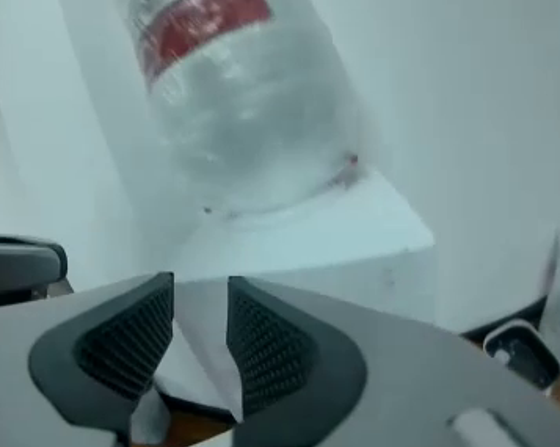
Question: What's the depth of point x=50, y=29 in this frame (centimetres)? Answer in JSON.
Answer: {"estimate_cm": 29.4}

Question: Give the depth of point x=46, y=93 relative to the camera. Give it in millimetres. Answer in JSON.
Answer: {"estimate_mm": 388}

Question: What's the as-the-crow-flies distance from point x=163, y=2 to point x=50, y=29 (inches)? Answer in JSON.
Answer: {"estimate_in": 22.0}

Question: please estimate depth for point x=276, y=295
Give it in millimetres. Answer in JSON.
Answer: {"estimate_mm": 101}

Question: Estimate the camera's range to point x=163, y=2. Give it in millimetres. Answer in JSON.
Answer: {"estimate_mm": 166}

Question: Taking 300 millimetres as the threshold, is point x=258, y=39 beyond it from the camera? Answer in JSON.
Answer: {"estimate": false}

